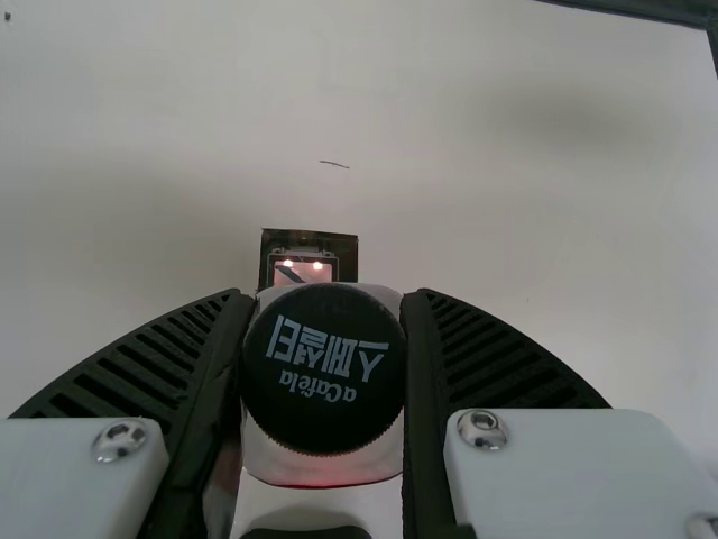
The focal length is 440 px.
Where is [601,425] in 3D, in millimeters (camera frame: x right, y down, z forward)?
(38, 25, 68)

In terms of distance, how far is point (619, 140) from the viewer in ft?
1.358

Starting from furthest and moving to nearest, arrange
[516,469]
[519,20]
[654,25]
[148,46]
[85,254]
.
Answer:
[654,25], [519,20], [148,46], [85,254], [516,469]

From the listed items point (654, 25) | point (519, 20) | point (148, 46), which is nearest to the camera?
point (148, 46)

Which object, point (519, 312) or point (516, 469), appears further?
point (519, 312)

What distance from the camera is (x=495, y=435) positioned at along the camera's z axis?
0.066 metres

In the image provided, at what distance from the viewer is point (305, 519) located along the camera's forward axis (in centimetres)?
28.2

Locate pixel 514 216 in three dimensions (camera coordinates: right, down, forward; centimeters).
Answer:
(13.2, -3.9, 37.0)

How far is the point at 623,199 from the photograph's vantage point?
399mm

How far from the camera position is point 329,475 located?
0.373ft

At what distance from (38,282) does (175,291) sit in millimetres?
85

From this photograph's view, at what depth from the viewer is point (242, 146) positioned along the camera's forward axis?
1.094ft

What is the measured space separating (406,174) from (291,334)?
279 mm

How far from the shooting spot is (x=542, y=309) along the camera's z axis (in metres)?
0.355

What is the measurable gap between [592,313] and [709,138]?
0.244 meters

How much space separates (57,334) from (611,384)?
40.9 centimetres

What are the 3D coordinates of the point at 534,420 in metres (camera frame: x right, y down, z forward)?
(0.028, 0.025, 0.069)

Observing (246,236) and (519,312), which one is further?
(519,312)

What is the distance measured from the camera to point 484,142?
381mm

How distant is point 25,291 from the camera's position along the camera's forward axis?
28.0 centimetres

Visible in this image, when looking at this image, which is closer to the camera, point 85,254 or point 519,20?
point 85,254

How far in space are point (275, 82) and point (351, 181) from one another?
102 mm

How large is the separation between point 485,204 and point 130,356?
1.057 ft
